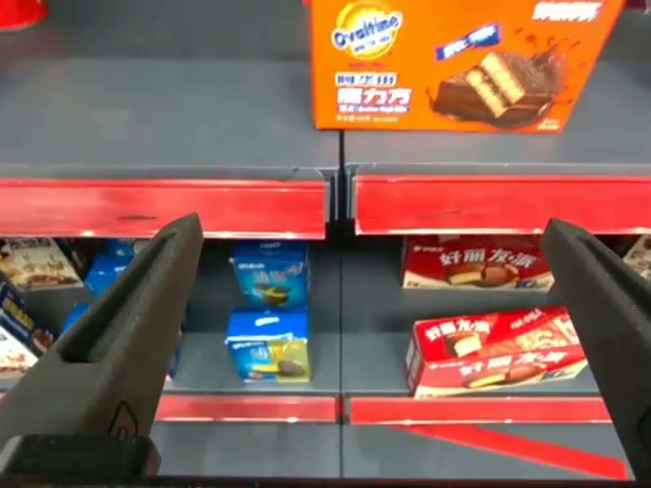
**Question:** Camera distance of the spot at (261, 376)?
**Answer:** 60.3 cm

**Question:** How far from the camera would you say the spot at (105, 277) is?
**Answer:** 59.6 cm

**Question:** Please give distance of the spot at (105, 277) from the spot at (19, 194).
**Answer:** 32.1 cm

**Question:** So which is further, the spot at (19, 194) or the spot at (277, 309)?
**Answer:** The spot at (277, 309)

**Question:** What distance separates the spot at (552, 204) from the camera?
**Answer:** 28.5 cm

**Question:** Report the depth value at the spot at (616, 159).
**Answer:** 28.2 cm

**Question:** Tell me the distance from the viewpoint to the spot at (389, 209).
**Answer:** 29.1 cm

